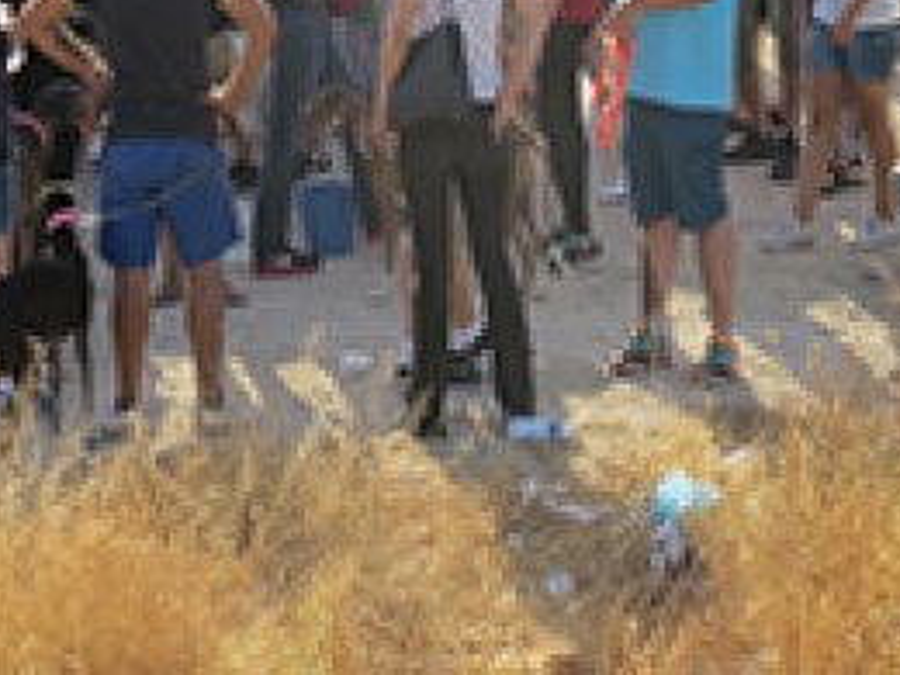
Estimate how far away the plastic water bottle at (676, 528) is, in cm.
941.4
